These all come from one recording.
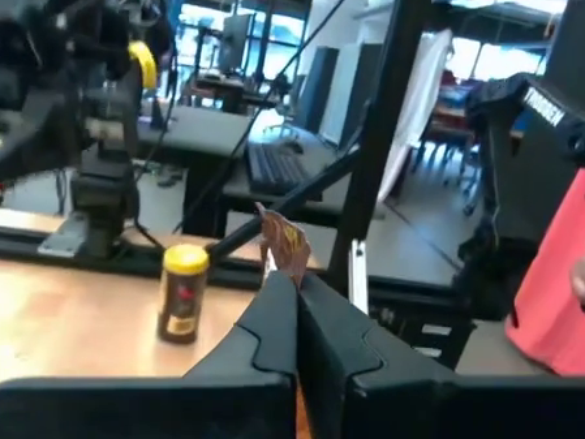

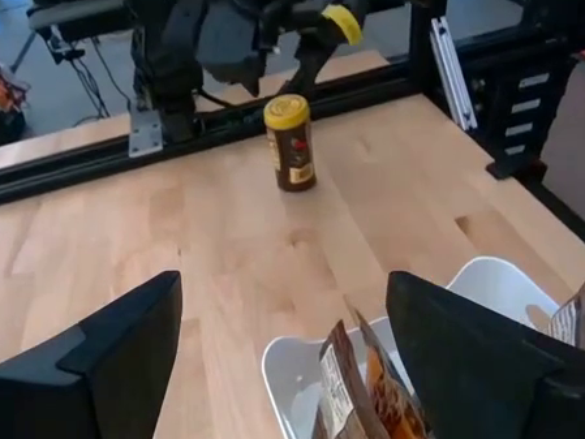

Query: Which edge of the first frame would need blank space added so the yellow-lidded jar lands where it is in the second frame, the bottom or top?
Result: bottom
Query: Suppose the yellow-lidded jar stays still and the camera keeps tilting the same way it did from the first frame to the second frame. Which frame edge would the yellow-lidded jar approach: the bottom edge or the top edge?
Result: the top edge
